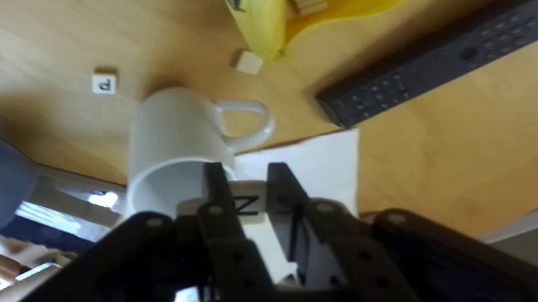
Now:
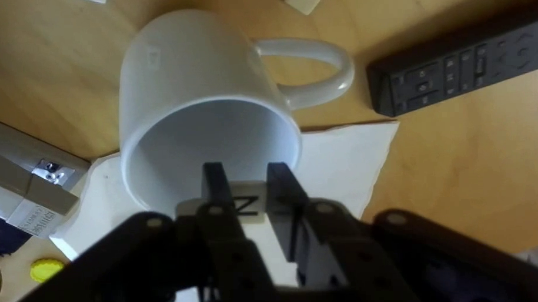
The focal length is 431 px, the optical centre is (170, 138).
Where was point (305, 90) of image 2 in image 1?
[241, 141]
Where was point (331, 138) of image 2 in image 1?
[306, 147]
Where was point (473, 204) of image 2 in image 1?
[456, 178]
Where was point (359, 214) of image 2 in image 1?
[352, 198]
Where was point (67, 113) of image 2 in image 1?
[106, 158]
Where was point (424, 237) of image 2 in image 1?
on the gripper
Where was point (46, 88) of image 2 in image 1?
[89, 145]
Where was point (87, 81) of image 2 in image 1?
[115, 137]
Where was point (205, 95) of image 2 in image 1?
[168, 161]
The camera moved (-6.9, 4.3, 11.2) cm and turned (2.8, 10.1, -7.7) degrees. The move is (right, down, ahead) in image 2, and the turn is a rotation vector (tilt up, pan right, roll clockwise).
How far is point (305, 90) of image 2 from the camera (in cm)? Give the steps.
Same point in image 1: (241, 141)
Lens distortion: small
With the camera's turn undone = (241, 141) rotated by (-2.8, -10.1, 7.7) degrees = (162, 166)
Disparity in x = 162 - 305 = -143 px
Pixels from centre = 162 - 170 = -8 px
Depth = (focal length * move right - pixels from centre * move ahead) / disparity = (431 * (-6.9) - (-8) * 11.2) / (-143) = (-2973.9 - (-89.6)) / (-143) = -2884.3 / (-143) = 20.2 cm
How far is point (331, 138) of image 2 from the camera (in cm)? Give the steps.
Same point in image 1: (306, 147)
Lens distortion: small
With the camera's turn undone = (306, 147) rotated by (-2.8, -10.1, 7.7) degrees = (223, 180)
Disparity in x = 223 - 331 = -108 px
Pixels from centre = 223 - 170 = 53 px
Depth = (focal length * move right - pixels from centre * move ahead) / disparity = (431 * (-6.9) - 53 * 11.2) / (-108) = (-2973.9 - 593.6) / (-108) = -3567.5 / (-108) = 33.0 cm
